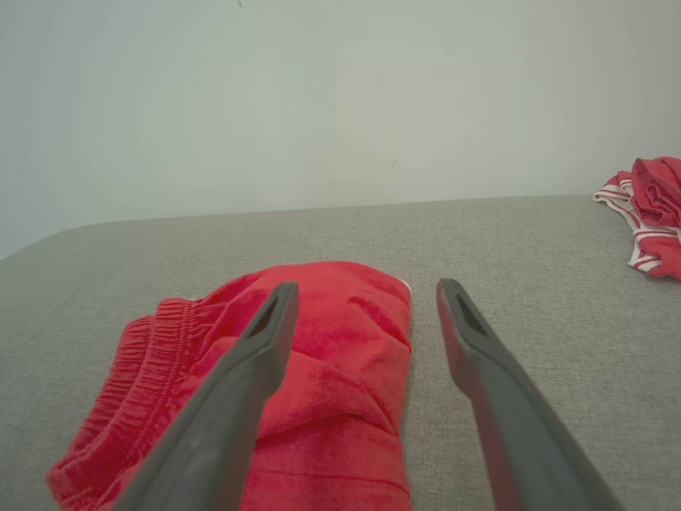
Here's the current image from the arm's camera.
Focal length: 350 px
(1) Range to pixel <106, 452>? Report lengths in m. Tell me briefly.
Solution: Estimated at 0.152 meters.
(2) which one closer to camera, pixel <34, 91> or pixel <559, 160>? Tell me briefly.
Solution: Going with pixel <559, 160>.
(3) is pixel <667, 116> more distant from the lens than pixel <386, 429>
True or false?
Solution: true
